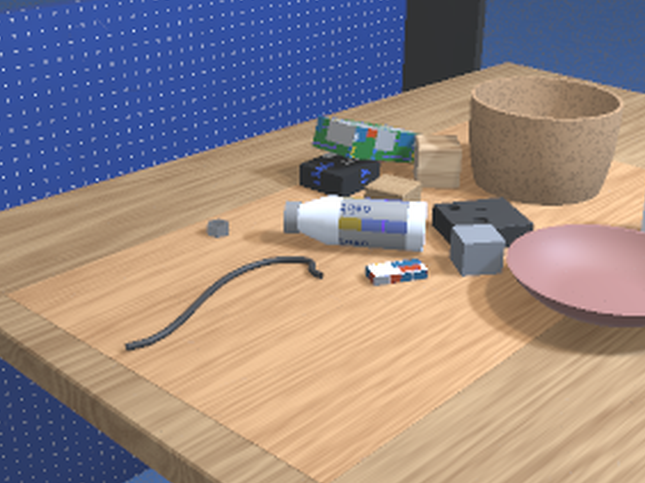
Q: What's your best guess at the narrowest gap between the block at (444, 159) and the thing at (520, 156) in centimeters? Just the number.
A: 1
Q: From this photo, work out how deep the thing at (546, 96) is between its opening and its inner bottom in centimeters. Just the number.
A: 9
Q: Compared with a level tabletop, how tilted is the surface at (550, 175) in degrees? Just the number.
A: 82
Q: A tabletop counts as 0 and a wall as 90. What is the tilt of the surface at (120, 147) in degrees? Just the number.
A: 90
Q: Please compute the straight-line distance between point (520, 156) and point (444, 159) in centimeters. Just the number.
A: 8
